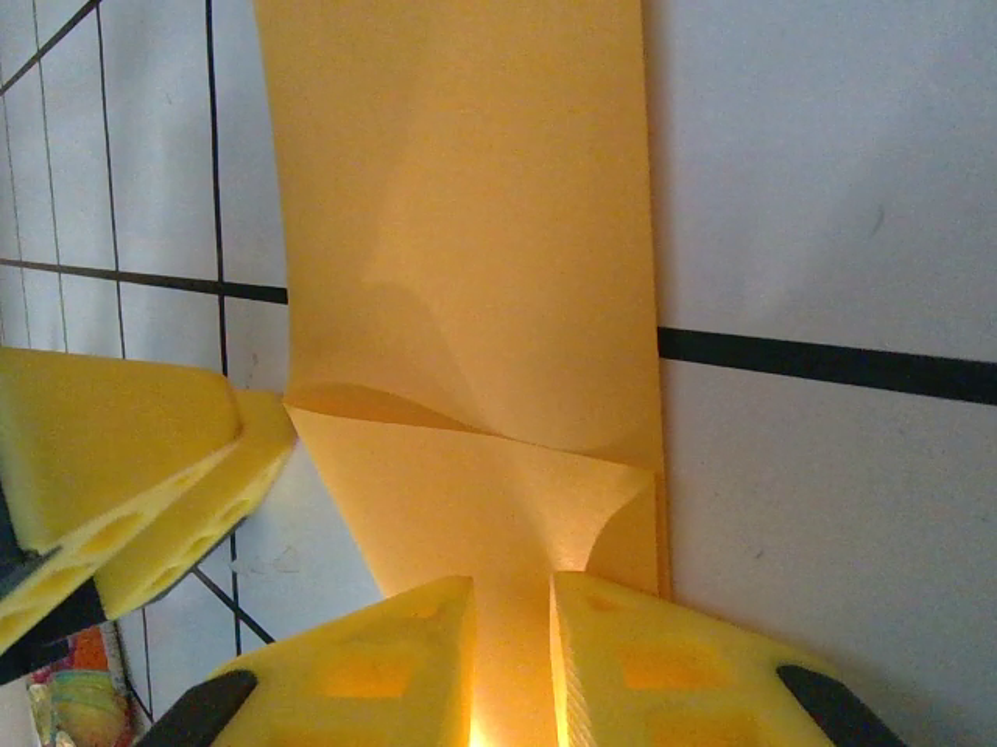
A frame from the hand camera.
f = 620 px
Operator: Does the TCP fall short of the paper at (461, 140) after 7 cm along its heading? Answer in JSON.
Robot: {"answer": false}
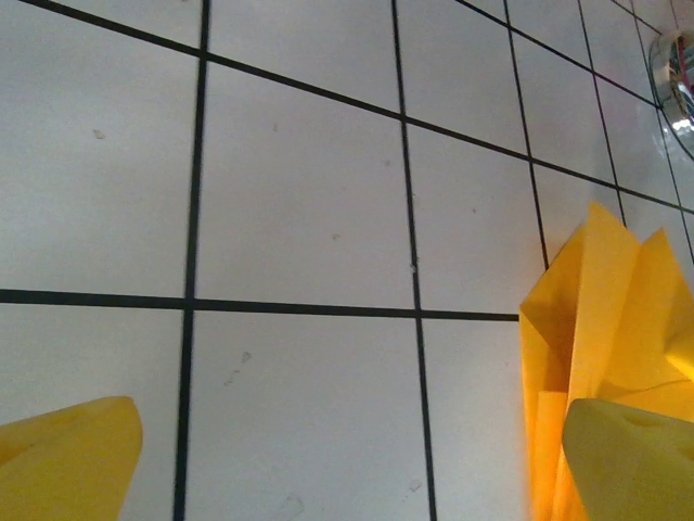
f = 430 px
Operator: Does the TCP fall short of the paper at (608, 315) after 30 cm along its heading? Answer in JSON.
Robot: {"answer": false}
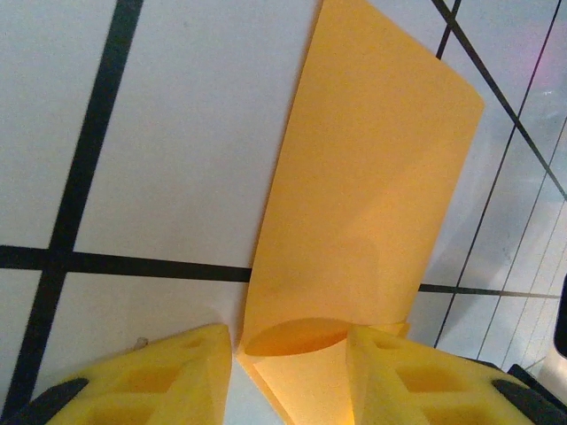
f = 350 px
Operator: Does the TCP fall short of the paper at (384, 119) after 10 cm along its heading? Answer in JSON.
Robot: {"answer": false}
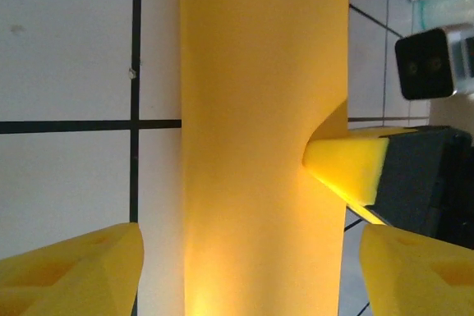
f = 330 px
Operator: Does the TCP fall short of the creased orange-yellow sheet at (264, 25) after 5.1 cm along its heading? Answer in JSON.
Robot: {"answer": true}
